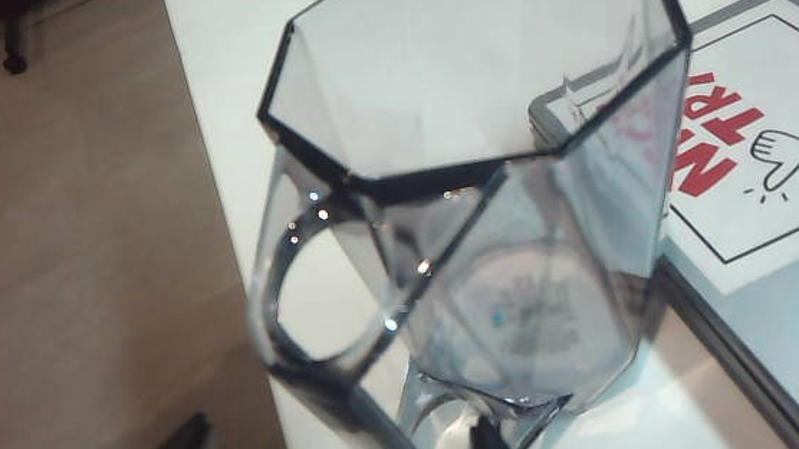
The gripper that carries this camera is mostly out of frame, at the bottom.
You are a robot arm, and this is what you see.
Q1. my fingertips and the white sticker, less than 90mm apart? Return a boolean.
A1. False

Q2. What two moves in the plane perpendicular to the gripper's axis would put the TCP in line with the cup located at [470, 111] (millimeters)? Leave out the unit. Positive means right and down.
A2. +31, +32

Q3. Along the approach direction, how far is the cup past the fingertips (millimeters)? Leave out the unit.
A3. 181

